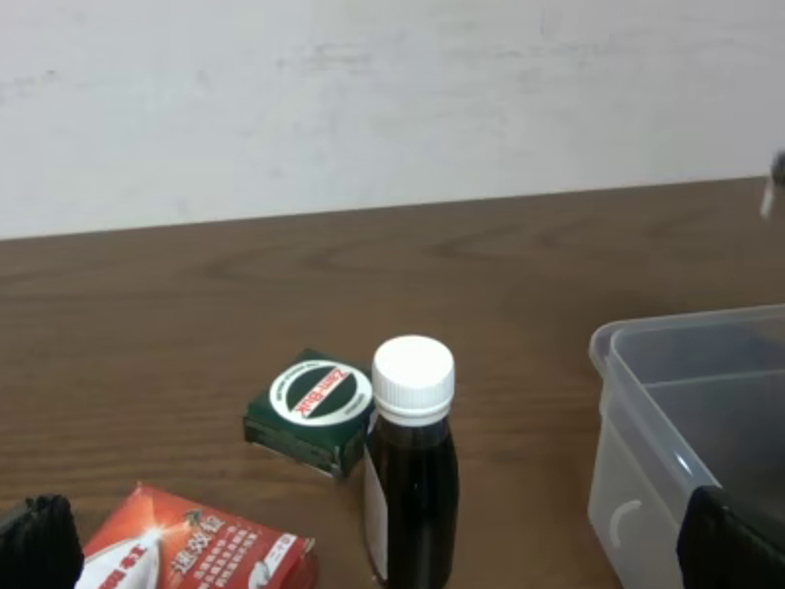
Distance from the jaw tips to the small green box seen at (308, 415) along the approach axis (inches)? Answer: Looks like 8.0 in.
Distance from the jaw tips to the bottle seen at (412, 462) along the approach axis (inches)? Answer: Looks like 4.5 in.
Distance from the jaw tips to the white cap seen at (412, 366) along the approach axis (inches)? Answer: Looks like 4.8 in.
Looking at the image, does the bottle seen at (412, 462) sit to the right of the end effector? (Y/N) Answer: Y
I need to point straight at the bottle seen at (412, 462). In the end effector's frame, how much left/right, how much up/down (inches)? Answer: You'd move 0.7 in right and 3.4 in down.
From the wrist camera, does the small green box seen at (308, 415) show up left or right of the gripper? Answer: That's left.
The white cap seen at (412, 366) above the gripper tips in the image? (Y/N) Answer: Y.
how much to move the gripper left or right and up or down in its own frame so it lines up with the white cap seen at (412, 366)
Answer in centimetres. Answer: Shift 1.8 cm right and 4.9 cm down.
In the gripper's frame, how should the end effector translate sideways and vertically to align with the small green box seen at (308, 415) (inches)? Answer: Move 1.1 in left and 5.1 in down.
